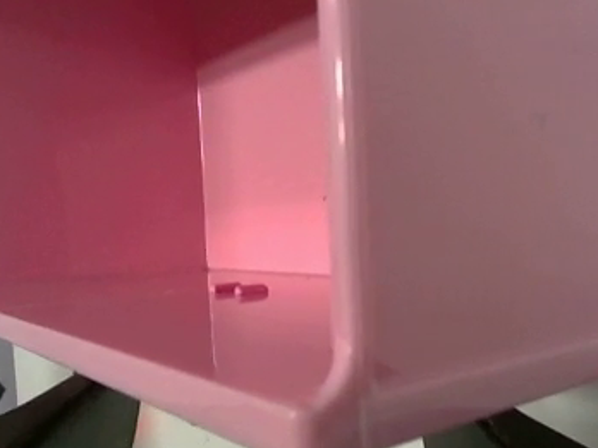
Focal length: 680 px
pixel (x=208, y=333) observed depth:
85 mm
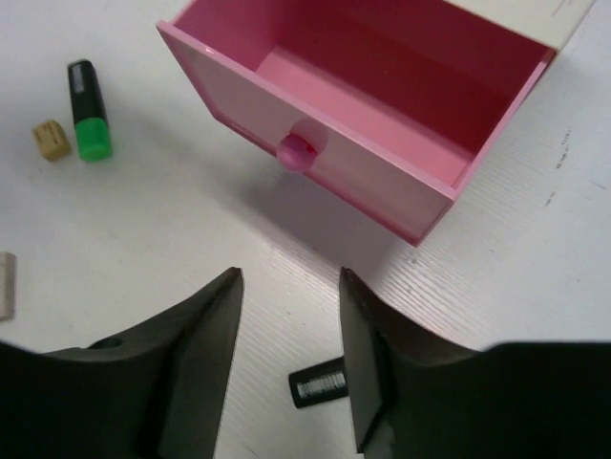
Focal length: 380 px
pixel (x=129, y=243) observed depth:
310 mm
